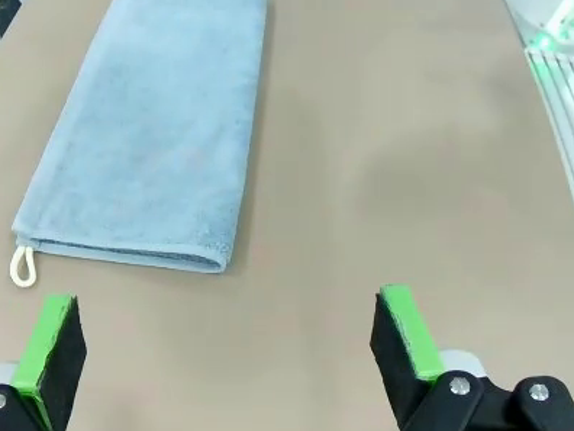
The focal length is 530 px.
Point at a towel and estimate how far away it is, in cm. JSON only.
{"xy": [136, 182], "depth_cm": 42.8}
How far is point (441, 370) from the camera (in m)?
0.10
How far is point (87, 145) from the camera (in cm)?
44.8
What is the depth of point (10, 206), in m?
0.41
